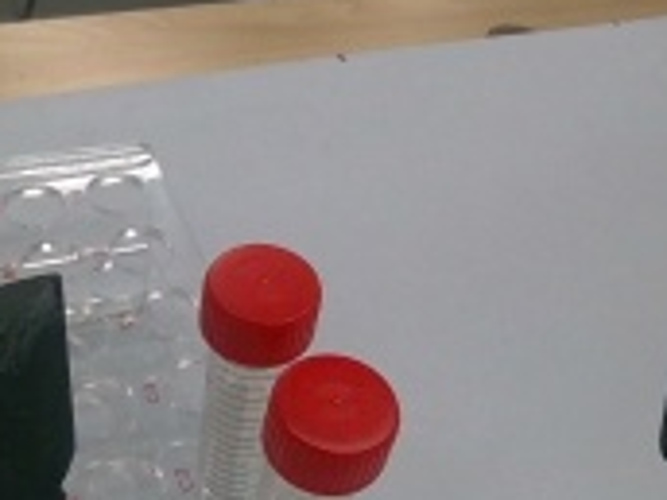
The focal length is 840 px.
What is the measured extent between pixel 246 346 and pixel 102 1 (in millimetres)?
1804

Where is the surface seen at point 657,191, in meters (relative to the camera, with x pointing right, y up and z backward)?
(0.156, 0.027, -0.421)

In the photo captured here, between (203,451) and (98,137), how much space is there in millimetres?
233

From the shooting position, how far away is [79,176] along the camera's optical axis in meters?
0.243

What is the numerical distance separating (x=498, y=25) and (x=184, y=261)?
39.6 cm

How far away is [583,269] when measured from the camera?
1.209 ft

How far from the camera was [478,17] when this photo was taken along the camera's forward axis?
56.7cm

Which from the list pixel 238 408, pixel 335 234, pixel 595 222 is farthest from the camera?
pixel 595 222

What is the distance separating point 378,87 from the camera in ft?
1.461

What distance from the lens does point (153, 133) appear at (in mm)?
383

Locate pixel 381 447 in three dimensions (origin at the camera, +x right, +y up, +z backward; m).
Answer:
(0.007, -0.030, -0.128)

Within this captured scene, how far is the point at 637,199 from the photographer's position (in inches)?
16.32

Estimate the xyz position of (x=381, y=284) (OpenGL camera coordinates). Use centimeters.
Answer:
(1.9, -1.4, -33.8)

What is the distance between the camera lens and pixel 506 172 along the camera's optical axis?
0.411m

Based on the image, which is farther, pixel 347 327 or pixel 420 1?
pixel 420 1

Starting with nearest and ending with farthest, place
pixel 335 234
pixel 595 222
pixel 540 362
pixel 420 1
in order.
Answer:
pixel 540 362, pixel 335 234, pixel 595 222, pixel 420 1

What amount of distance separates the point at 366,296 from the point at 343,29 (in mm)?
246

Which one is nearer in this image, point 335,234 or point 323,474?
point 323,474

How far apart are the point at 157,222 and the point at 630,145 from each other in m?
0.296

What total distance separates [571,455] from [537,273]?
0.298 ft

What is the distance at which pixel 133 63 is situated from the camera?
1.506 feet

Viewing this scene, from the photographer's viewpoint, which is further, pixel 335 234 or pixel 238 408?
pixel 335 234

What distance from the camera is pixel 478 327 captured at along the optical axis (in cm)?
33.0
